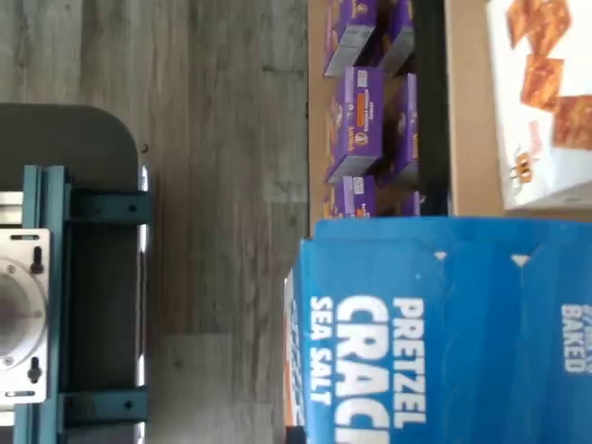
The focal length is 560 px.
Guess how far the surface at (261, 370) is from the lens. (in mm) Answer: By my estimate, the surface at (261, 370) is 1047 millimetres from the camera.
Compute the depth of the surface at (284, 107) in camera coordinates. (in mm) Answer: In this image, the depth of the surface at (284, 107) is roughly 1136 millimetres.
Pick the nearer of the surface at (249, 158) and the surface at (574, 206). Answer: When the surface at (249, 158) and the surface at (574, 206) are compared by distance to the camera, the closer is the surface at (574, 206).
The surface at (22, 44) closer than 800 millimetres to the lens? (Y/N) Answer: N
